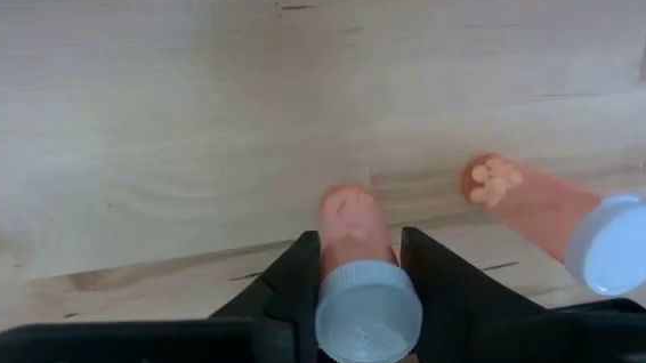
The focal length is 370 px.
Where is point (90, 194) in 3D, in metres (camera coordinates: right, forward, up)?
(-0.074, 0.117, -0.004)

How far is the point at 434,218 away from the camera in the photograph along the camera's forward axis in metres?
0.15

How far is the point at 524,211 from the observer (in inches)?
4.75

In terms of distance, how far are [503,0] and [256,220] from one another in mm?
112

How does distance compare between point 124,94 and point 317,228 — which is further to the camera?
point 317,228

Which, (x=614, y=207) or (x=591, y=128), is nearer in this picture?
(x=614, y=207)

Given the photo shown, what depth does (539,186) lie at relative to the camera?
123 millimetres

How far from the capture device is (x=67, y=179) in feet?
0.38

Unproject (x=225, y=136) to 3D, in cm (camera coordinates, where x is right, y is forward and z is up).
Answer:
(-3.2, 11.9, 1.5)

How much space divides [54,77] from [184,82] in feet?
0.12

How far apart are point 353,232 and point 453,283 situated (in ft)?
0.12

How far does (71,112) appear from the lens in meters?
0.11

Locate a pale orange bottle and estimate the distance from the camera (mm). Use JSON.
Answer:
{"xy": [361, 282], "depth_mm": 79}

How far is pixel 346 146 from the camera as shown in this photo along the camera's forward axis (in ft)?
0.42

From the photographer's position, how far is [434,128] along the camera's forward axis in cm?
13.3

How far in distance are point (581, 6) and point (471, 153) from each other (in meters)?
0.06

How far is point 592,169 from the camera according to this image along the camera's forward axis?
0.508 feet

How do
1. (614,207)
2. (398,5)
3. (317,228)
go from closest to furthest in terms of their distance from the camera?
1. (614,207)
2. (398,5)
3. (317,228)
